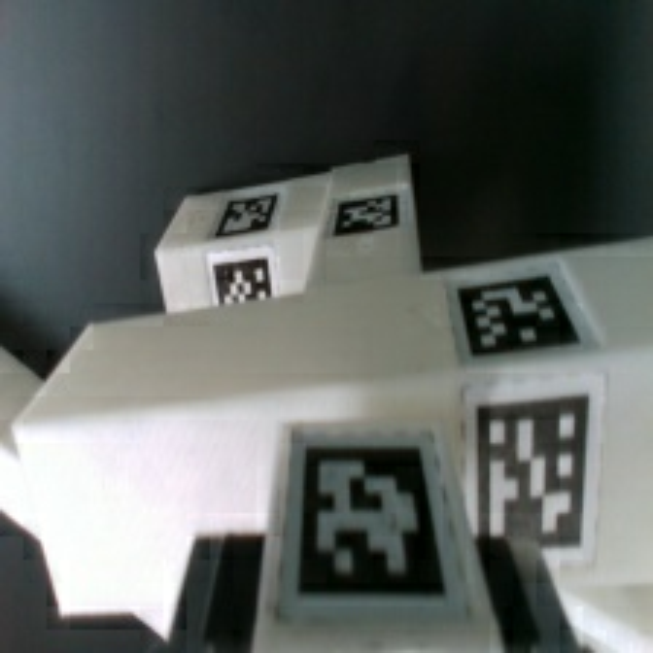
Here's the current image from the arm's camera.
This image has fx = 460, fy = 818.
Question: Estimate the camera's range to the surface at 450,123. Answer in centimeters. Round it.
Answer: about 20 cm

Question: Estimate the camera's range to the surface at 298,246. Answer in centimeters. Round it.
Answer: about 19 cm

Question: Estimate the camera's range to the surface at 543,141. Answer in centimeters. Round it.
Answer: about 20 cm

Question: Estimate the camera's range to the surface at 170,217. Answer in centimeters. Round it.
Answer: about 23 cm

